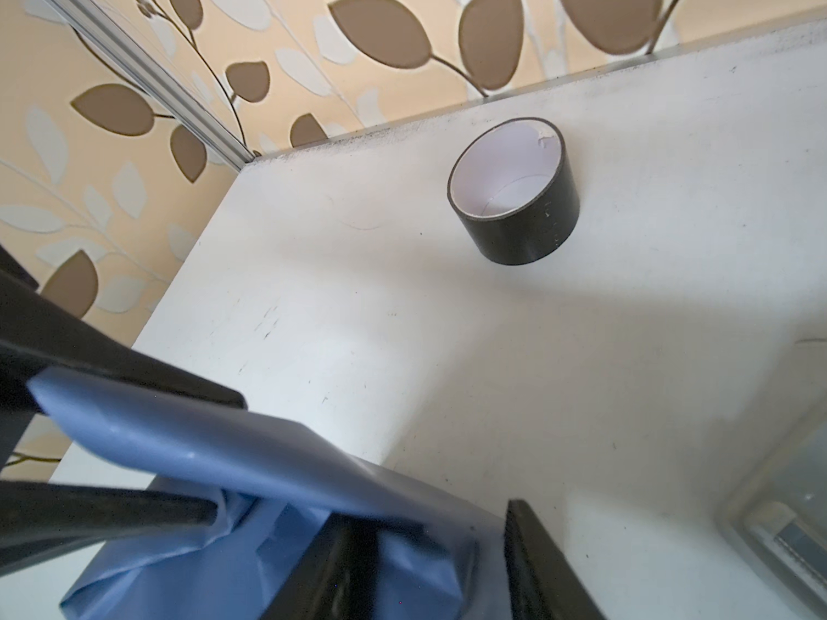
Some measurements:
In the eye-in-hand camera, how far vertically is the parcel at (166,595) from the gripper's approach line?
A. 22 millimeters up
B. 22 millimeters down
-> B
Sideways move to line up with the parcel at (166,595), please.
A. 72 millimeters right
B. 72 millimeters left
-> B
